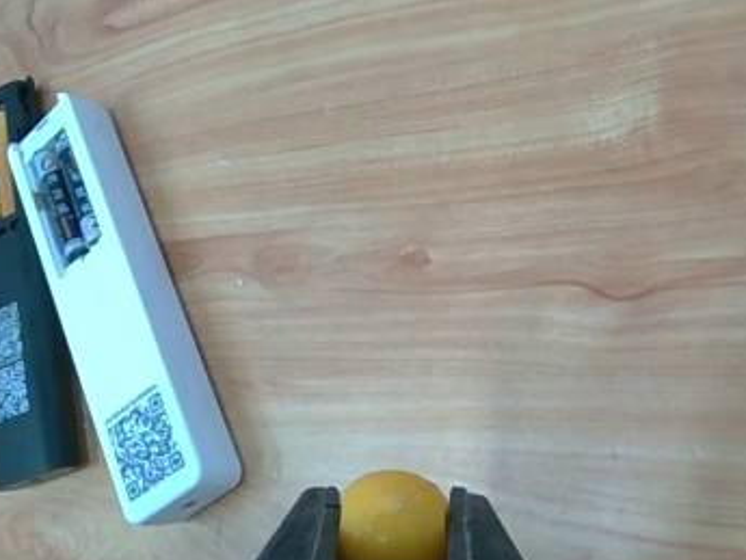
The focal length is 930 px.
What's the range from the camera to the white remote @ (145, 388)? 28.1 centimetres
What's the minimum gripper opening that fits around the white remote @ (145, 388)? 3.9 centimetres
